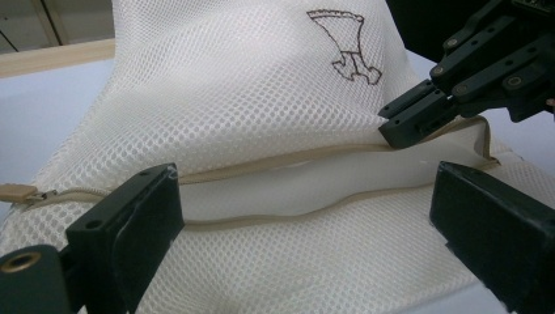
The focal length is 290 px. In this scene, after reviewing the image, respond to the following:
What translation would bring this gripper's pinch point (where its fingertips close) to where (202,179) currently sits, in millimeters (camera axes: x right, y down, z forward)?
(-48, 4, 29)

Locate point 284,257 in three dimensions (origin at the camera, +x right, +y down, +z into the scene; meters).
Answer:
(0.004, 0.060, 0.169)

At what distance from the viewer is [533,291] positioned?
61 millimetres

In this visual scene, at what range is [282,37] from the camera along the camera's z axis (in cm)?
19.1

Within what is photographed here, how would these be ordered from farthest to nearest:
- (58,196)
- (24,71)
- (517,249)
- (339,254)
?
(24,71), (339,254), (58,196), (517,249)

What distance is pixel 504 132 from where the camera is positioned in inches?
11.79

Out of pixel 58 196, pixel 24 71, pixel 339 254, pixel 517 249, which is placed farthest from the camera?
pixel 24 71

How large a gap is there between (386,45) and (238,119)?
0.152 metres

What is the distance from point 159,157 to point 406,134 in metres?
0.139

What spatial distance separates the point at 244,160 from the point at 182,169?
0.103 feet

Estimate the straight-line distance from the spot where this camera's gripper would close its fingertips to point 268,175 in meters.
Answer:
0.062

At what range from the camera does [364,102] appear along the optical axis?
0.189m

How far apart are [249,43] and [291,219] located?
0.119 meters

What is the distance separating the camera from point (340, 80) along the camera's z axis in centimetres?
18.8

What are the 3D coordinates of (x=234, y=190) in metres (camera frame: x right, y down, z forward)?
(-0.026, 0.020, 0.171)

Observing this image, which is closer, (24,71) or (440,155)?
(440,155)

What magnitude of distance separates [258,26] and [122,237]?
17.0 cm

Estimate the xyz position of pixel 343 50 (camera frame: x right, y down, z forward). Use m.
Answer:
(0.048, -0.077, 0.205)

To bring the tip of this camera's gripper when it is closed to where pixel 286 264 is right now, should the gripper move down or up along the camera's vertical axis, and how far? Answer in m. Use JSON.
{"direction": "down", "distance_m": 0.056}

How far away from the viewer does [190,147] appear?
0.430ft

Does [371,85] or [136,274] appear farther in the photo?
[371,85]

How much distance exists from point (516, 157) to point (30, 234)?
1.106 feet

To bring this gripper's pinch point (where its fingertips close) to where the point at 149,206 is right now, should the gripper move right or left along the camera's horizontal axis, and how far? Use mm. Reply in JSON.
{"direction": "left", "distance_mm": 46}

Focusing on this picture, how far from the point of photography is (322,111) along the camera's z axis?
160mm

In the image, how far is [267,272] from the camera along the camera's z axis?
161mm

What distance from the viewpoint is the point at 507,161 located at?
9.49 inches

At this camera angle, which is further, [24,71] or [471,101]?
[24,71]
